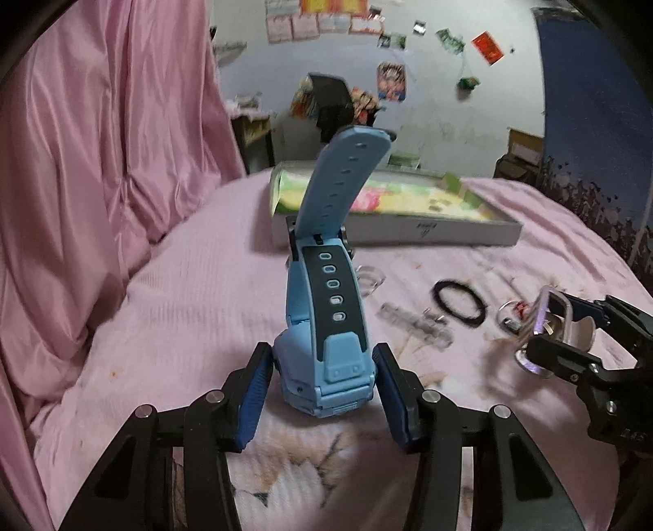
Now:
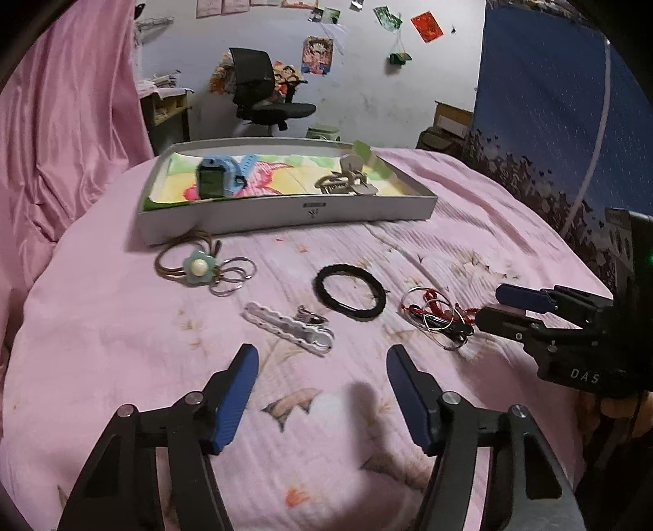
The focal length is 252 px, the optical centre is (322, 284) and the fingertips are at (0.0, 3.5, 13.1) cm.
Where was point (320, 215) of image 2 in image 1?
[429, 236]
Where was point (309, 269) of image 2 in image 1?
[425, 282]
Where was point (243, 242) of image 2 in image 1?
[368, 255]
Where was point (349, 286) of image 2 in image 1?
[458, 298]
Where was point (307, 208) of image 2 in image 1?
[420, 229]
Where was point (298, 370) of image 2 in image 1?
[429, 358]
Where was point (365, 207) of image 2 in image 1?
[464, 231]
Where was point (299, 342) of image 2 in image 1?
[426, 338]
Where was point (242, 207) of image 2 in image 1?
[369, 222]
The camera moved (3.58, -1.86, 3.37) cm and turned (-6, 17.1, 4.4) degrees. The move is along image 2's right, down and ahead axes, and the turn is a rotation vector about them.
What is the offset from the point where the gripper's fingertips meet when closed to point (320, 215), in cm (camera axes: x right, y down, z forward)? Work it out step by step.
Same point in image 1: (429, 236)
Lens distortion: too large to triangulate
Depth by eye ≈ 23.9 cm
Right of the camera ≈ -0.2 cm
Down from the camera ≈ -6.8 cm
Offset = (right, down, depth) - fingertips = (-0.2, -6.8, 23.9) - (0.0, 3.5, 13.1) = (-0.2, -10.3, 10.8) cm
Between the fingers? no
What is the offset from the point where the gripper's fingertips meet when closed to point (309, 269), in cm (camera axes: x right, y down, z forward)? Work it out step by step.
Same point in image 1: (425, 282)
Lens distortion: too large to triangulate
Depth by eye ≈ 19.6 cm
Right of the camera = (x - centre x) · depth / focal length = (309 - 322) · 19.6 / 252 = -1.0 cm
Down from the camera = (y - centre y) · depth / focal length = (269 - 284) · 19.6 / 252 = -1.2 cm
Offset = (right, down, depth) - fingertips = (-1.0, -1.2, 19.6) - (0.0, 3.5, 13.1) = (-1.0, -4.7, 6.5) cm
Between the fingers? no
